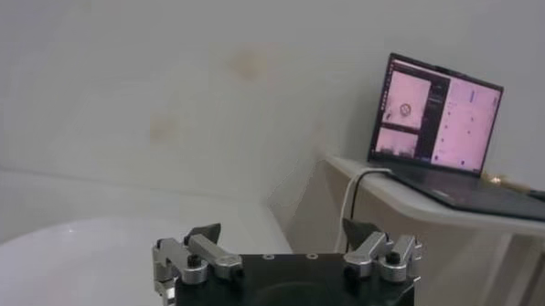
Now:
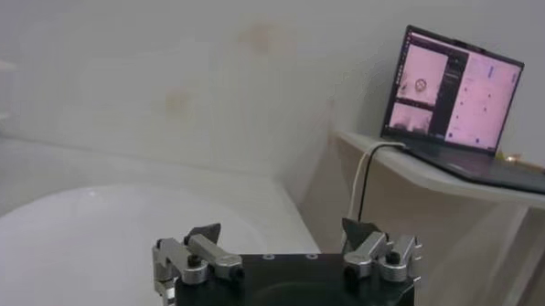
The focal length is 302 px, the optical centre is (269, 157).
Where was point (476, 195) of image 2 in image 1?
[462, 224]
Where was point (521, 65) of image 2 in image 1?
[501, 89]
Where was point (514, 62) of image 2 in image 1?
[494, 87]
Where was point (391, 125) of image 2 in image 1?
[378, 150]
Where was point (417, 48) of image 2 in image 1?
[400, 75]
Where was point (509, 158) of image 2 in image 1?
[495, 179]
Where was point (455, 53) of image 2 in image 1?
[437, 79]
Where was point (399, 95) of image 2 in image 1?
[384, 120]
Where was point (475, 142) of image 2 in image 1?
[461, 165]
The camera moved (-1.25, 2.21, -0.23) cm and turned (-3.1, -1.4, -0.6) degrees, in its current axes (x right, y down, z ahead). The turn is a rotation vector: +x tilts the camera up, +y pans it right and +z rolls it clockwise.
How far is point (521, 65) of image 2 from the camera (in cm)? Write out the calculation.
In image 1: (501, 89)
Lens distortion: small
With the camera's turn undone = (501, 89) rotated by (3.1, 1.4, 0.6) degrees = (517, 73)
Disparity in y = 73 − 65 = 8 px, too small to triangulate
Depth ≈ 77.9 cm
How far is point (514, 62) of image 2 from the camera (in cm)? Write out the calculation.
In image 1: (494, 87)
Lens distortion: small
With the camera's turn undone = (494, 87) rotated by (3.1, 1.4, 0.6) degrees = (510, 71)
Disparity in y = 71 − 62 = 9 px, too small to triangulate
Depth ≈ 76.8 cm
